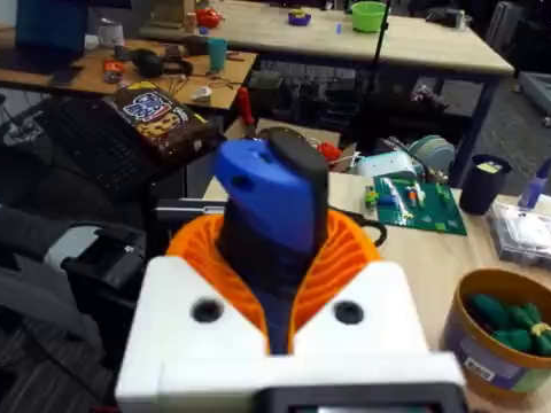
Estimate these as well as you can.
The camera's distance to the point at (231, 131) comes out to 1.14 m.
The camera is separated from the point at (122, 80) by 1.50 m.
The distance between the lens and the point at (424, 121) is 2.29 m.
The image puts the point at (69, 68) at a depth of 1.54 m.
